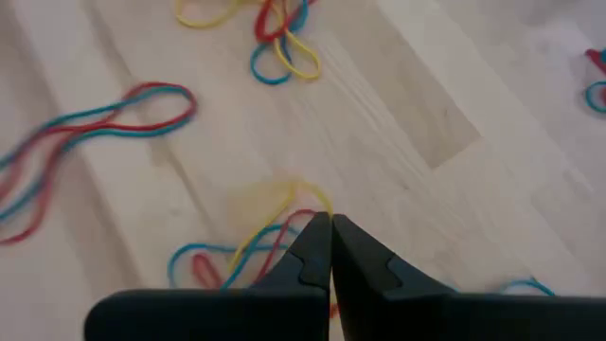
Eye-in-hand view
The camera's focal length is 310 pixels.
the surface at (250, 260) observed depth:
178 mm
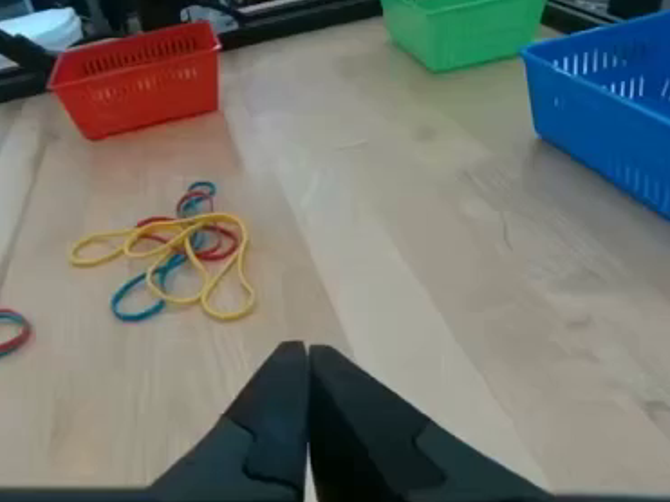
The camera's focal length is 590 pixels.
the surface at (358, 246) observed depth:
337 mm
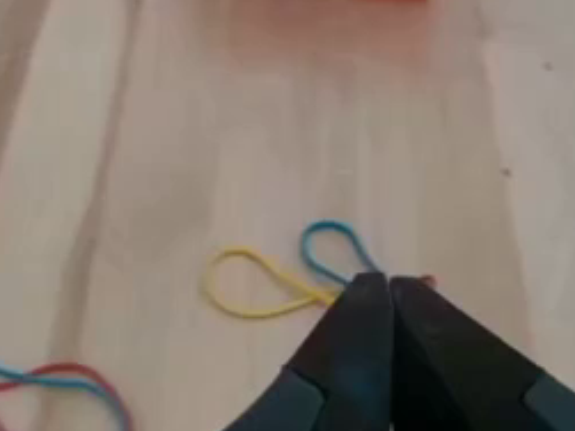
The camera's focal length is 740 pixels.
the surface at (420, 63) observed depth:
395 mm
